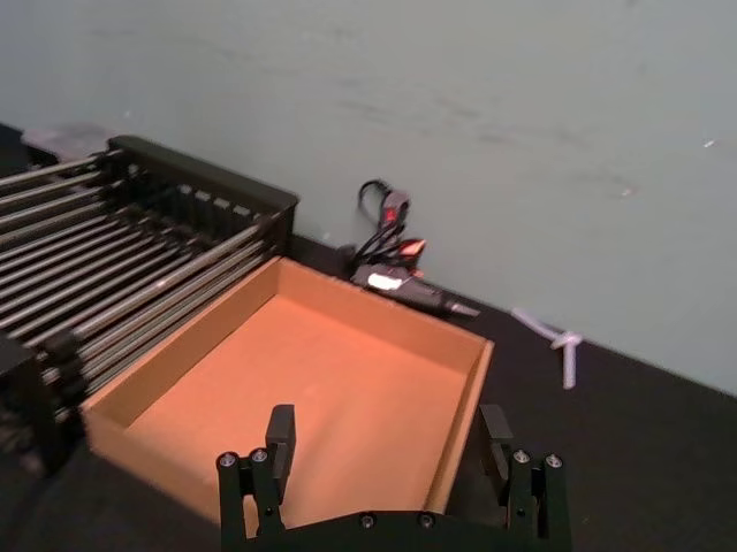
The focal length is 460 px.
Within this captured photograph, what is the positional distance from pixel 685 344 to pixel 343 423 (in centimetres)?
32.1

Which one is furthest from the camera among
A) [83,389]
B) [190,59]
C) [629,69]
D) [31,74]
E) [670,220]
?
[31,74]

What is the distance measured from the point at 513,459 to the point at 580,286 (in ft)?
1.02

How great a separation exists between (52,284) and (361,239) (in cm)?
28.5

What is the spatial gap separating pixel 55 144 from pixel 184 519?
0.47 m

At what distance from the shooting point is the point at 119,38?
1.693ft

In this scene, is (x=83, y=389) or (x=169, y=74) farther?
(x=169, y=74)

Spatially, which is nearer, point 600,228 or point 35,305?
point 35,305

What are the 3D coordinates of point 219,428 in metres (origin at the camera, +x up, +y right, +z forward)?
(-0.095, -0.099, 0.294)

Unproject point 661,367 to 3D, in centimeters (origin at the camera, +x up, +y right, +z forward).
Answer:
(-8.1, 27.6, 42.7)

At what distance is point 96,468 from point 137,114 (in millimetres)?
451

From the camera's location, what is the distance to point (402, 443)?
30.9 centimetres

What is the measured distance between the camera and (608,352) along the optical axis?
1.424 feet

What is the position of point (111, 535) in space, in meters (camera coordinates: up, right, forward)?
(-0.131, -0.135, 0.232)

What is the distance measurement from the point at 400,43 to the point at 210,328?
0.940 ft

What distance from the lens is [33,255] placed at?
1.285 feet

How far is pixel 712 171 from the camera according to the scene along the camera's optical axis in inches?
13.44

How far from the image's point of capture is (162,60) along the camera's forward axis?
19.81 inches

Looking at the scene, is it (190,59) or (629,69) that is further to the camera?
(190,59)

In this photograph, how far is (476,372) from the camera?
1.100 feet

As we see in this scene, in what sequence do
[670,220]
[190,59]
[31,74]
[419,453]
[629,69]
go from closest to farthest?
[419,453], [629,69], [670,220], [190,59], [31,74]

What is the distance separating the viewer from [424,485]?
286 mm

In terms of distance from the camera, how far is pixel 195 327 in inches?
12.57
